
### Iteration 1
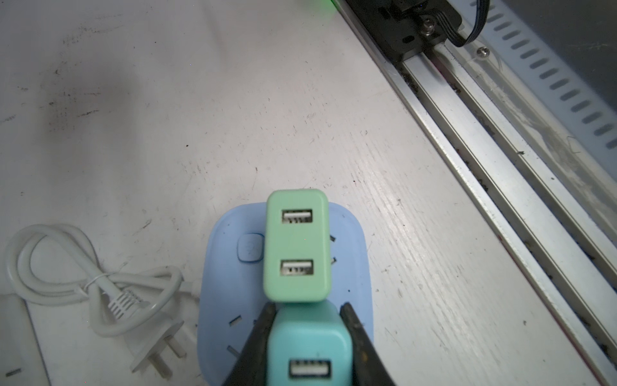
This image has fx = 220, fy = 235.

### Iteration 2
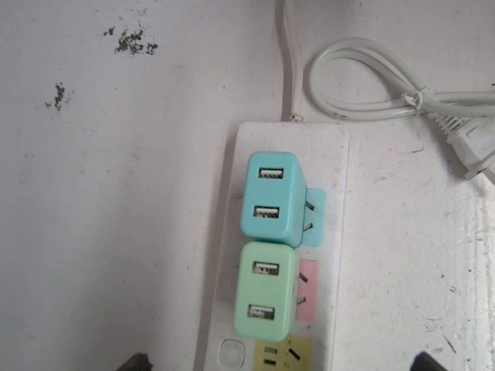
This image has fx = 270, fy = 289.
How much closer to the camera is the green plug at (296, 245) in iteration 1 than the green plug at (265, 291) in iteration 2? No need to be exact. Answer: 4 centimetres
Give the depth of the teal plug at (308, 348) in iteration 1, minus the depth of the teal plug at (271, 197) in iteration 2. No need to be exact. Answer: -6 centimetres
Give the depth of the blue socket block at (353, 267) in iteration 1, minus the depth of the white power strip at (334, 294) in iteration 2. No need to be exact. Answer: -4 centimetres
